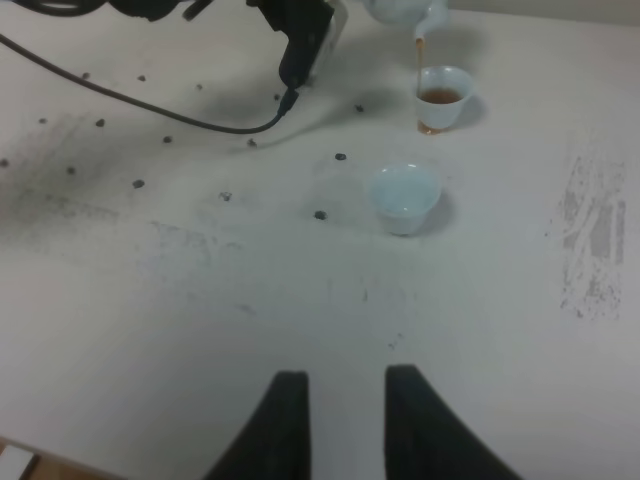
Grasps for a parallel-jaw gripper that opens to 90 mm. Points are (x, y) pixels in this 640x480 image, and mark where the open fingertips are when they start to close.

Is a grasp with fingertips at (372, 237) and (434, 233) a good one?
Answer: No

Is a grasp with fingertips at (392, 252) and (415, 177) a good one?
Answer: Yes

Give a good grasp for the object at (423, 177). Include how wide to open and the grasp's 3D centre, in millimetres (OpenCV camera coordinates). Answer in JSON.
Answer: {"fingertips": [[352, 208], [451, 215]], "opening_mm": 76, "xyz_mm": [62, -9, 386]}

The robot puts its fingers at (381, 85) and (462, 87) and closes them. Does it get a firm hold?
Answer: No

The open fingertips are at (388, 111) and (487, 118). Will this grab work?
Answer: Yes

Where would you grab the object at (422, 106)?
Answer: [[395, 105], [481, 112]]

